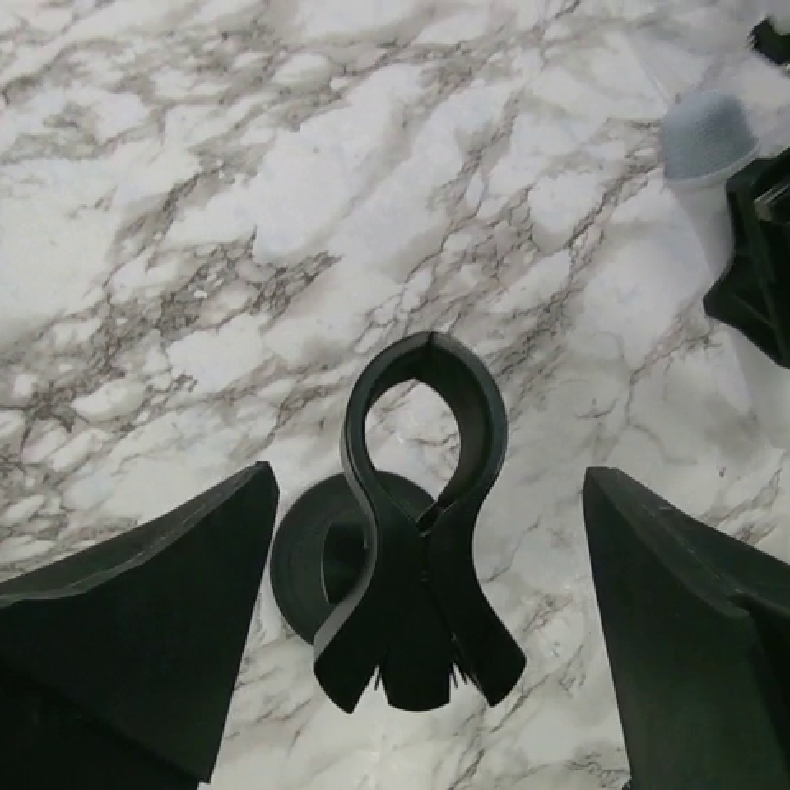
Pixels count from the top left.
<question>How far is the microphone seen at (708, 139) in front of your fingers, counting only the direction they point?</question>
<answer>0.222m</answer>
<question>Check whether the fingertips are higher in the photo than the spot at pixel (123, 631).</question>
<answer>yes</answer>
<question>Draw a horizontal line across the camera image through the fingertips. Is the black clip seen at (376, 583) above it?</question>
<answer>no</answer>
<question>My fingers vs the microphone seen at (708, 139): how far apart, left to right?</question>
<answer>0.128m to the right</answer>
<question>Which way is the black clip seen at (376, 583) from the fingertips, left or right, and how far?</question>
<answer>0.014m to the left</answer>
